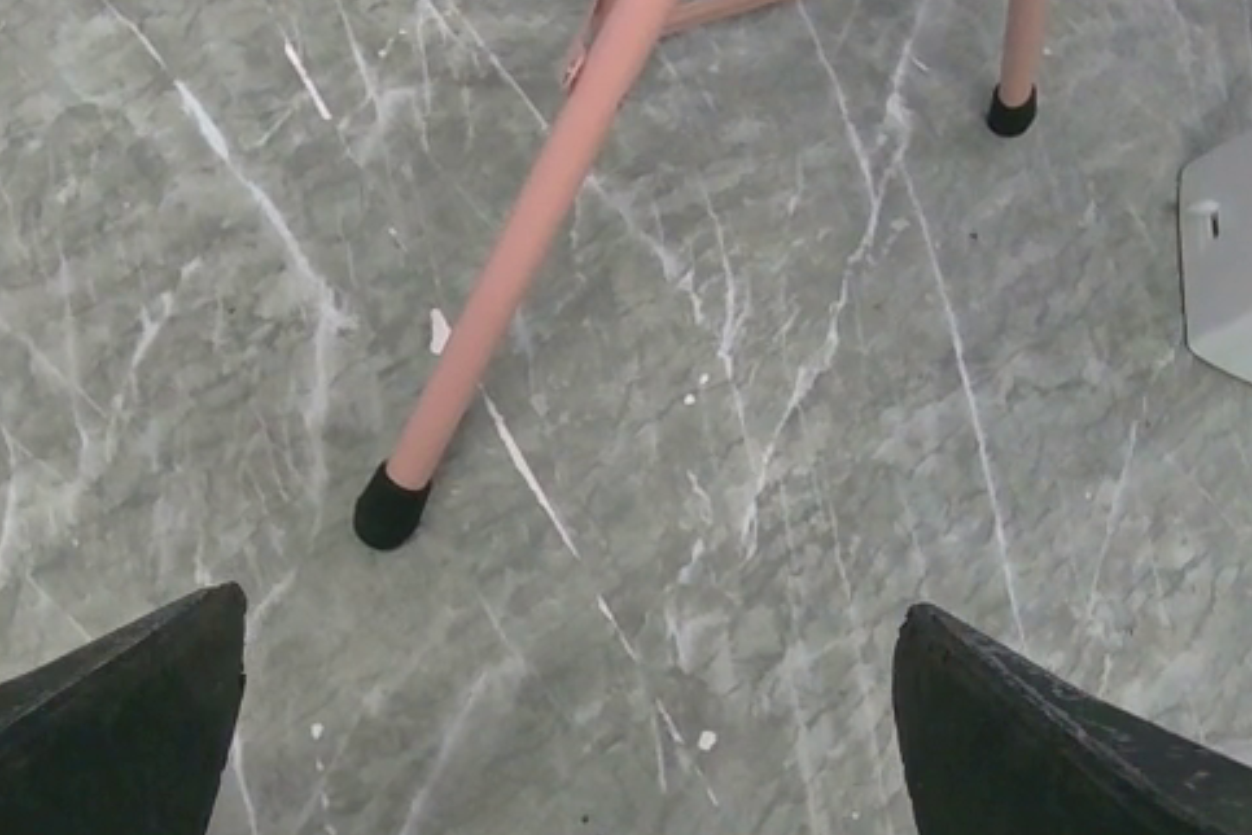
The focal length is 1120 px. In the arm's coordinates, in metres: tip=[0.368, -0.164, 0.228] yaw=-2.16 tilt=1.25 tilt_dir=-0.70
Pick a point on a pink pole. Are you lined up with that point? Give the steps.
Pink pole: pixel (626, 50)
Spot straight below the gripper: (364, 764)
Error right in the picture ≈ 0.029 m
Error up in the picture ≈ 0.151 m
Picture right, in the arm's axes = (cos(yaw), sin(yaw)) = (cos(-2.16), sin(-2.16)) = (-0.556, -0.831)
Picture up, in the arm's axes = (-sin(yaw), cos(yaw)) = (0.831, -0.556)
Move = error right · picture right + error up · picture up = 0.029 · (-0.556, -0.831) + 0.151 · (0.831, -0.556) = (0.109, -0.108) m
Target = tip + move = (0.368, -0.164) + (0.109, -0.108) = (0.477, -0.272) m
Distance to move = √(0.109² + (-0.108)²) = 0.153 m
Lined up (within 0.02 m)? 0.153 ≥ 0.02, so no
